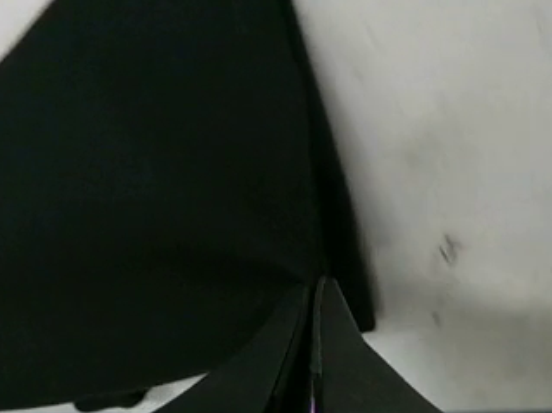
<question>From the spot at (90, 159), how far is the cloth at (113, 184) in cm? Roughly is fine. Write 'not visible' for anything that's not in the picture.</question>
<answer>2</answer>
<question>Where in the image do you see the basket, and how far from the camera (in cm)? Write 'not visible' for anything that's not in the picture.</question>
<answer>not visible</answer>
<question>Estimate the distance from the camera to the spot at (289, 88). Answer in cm. Roughly is fine.</question>
<answer>19</answer>
